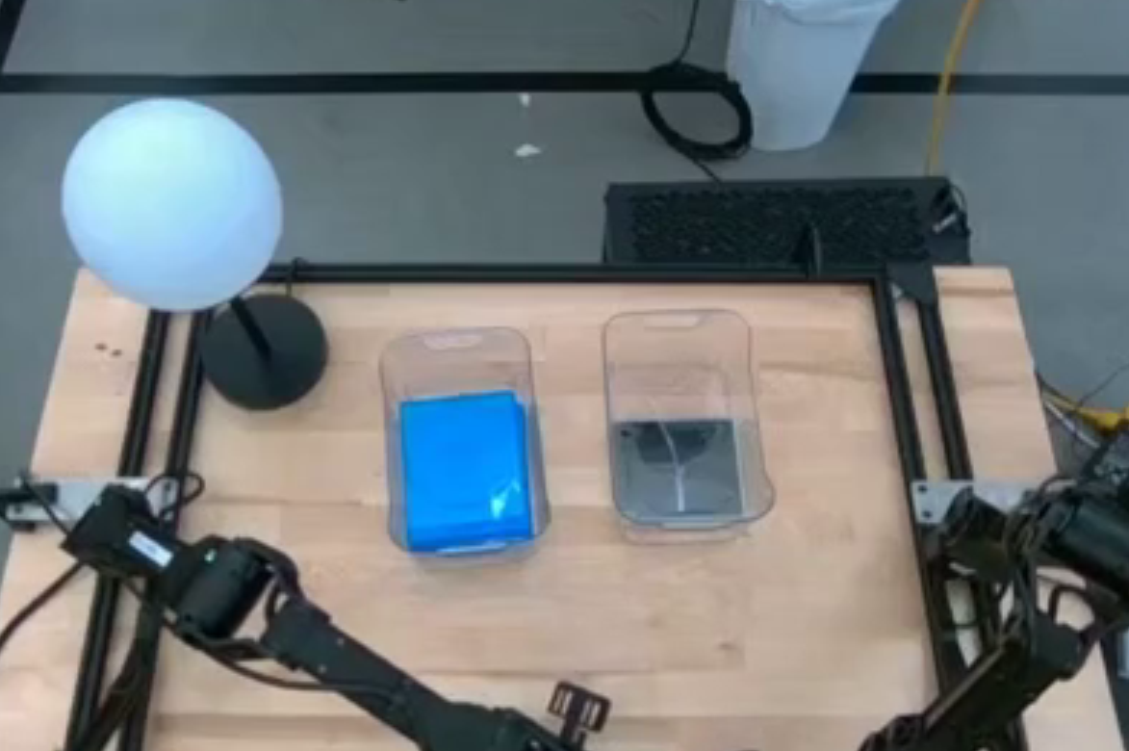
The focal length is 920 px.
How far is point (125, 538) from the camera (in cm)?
85.7
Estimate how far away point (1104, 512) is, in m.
0.654
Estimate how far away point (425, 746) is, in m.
0.700
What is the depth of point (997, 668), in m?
0.664
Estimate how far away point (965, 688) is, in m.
0.700
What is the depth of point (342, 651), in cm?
69.2
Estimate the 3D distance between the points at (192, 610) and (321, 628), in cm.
10.6
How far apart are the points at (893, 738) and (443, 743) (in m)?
0.371
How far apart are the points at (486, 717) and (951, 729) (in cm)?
35.7
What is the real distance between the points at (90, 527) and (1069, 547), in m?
0.850
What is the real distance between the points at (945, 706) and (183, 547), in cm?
63.6
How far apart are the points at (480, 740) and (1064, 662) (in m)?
0.423
